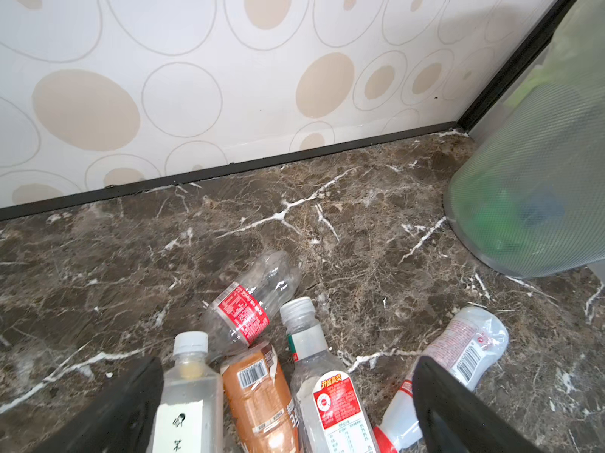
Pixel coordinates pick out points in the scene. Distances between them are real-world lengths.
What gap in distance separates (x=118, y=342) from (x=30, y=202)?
9.86 inches

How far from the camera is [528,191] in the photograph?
0.34 metres

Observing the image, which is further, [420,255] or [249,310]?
[420,255]

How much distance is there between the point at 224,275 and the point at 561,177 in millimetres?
419

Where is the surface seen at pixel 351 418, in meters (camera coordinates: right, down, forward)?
(0.046, 0.169, 0.241)

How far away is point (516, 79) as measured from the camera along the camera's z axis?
564 mm

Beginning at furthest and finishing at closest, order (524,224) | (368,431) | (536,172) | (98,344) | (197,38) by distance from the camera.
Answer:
1. (524,224)
2. (536,172)
3. (197,38)
4. (98,344)
5. (368,431)

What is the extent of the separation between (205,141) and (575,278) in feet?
2.18

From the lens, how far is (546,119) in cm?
31.2

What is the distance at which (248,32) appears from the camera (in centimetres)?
30.8

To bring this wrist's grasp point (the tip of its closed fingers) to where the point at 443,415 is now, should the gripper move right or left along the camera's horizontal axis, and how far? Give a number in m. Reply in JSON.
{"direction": "right", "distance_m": 0.049}

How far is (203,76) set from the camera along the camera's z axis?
1.066ft

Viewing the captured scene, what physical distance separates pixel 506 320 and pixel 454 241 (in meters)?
0.13

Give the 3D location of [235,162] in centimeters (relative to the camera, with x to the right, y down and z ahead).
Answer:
(-12.3, -10.8, 45.5)

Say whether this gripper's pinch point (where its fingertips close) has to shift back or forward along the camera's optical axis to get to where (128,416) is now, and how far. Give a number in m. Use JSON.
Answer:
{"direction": "back", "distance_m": 0.022}

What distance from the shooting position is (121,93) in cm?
29.6

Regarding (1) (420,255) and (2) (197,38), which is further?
(1) (420,255)

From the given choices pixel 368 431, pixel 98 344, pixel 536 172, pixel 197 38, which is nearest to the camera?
pixel 368 431

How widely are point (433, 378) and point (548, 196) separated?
0.36m

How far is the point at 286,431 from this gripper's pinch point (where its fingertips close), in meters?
0.18

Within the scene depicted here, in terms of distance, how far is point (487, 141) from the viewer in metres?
0.41

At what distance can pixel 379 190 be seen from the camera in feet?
1.54

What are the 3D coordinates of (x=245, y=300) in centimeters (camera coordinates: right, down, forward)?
(-6.2, 7.4, 26.7)

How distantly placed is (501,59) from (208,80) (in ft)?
1.94

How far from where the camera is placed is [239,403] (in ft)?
0.76

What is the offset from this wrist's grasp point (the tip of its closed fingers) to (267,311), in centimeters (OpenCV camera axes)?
(-3.2, 3.7, 18.4)

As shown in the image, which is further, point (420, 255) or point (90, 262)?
point (420, 255)
